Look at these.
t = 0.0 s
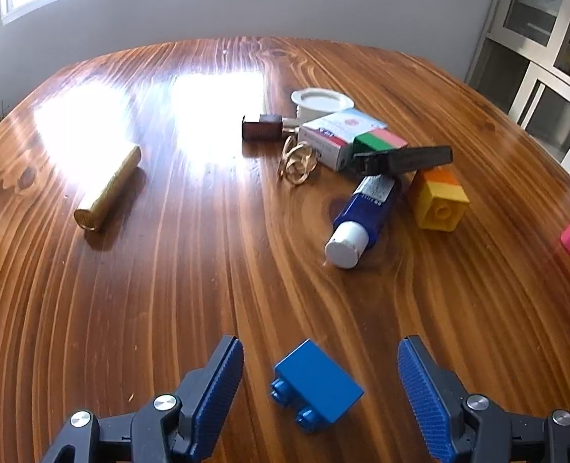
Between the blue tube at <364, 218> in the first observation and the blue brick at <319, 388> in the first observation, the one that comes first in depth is the blue brick.
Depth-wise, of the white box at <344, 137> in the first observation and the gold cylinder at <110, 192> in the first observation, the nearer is the gold cylinder.
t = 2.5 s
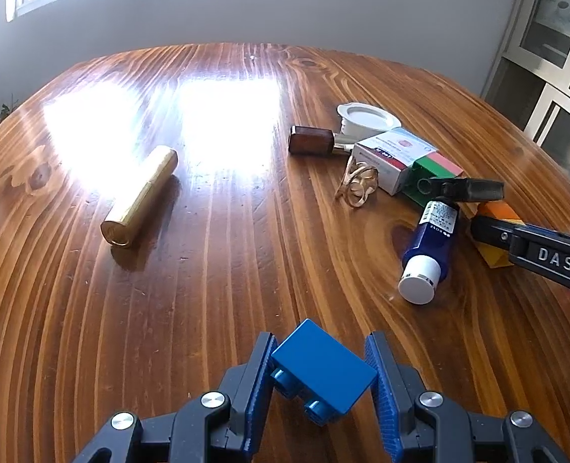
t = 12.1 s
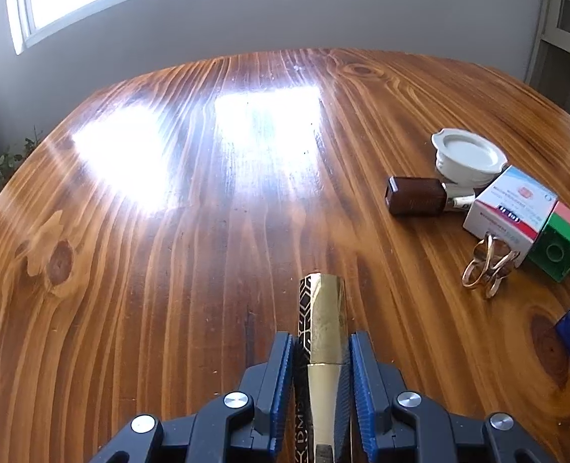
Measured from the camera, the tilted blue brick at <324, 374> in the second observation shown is 90 millimetres away.
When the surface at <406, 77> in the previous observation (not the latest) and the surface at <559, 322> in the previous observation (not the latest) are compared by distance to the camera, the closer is the surface at <559, 322> in the previous observation (not the latest).
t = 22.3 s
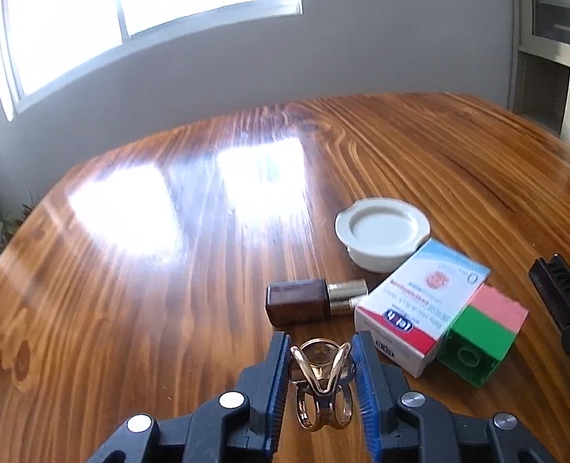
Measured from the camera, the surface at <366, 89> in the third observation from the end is 434 millimetres away.
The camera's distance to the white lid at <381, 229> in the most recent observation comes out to 208 millimetres.
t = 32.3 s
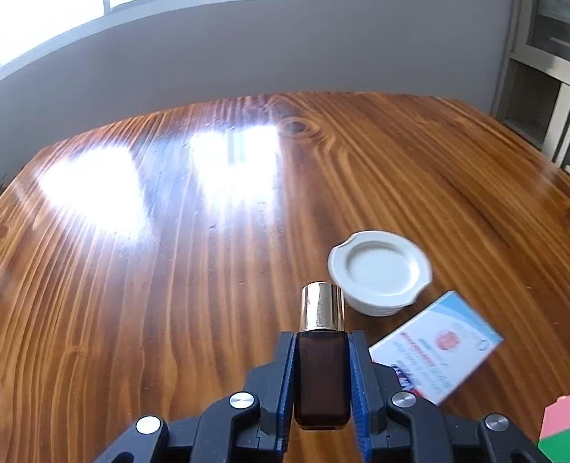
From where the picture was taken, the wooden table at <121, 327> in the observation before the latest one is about 197 millimetres away.
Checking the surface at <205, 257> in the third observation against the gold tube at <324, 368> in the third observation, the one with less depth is the gold tube at <324, 368> in the third observation.
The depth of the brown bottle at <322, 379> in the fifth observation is 99 millimetres.
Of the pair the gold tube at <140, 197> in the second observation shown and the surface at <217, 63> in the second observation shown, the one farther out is the surface at <217, 63> in the second observation shown.
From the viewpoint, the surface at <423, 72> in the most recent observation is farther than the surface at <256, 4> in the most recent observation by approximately 204 millimetres.
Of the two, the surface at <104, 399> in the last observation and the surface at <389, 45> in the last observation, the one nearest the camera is the surface at <104, 399> in the last observation.
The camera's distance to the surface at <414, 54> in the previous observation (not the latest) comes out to 1003 millimetres.
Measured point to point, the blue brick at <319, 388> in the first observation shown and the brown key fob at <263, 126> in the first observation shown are 226 millimetres apart.
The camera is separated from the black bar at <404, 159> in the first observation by 195 millimetres.
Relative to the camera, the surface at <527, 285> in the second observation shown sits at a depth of 179 millimetres.
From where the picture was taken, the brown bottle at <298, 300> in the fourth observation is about 170 millimetres away.
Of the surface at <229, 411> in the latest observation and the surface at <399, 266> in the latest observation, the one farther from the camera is the surface at <399, 266> in the latest observation.
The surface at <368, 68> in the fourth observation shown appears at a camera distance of 1043 millimetres.
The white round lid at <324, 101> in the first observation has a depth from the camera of 315 millimetres.
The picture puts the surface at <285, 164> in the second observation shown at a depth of 247 millimetres.
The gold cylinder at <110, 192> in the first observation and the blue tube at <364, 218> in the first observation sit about 177 millimetres from each other.
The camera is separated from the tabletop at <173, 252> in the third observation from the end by 180 millimetres.
